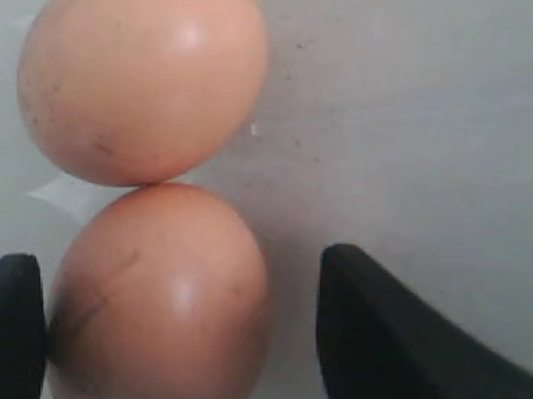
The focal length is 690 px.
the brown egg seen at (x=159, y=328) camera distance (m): 0.11
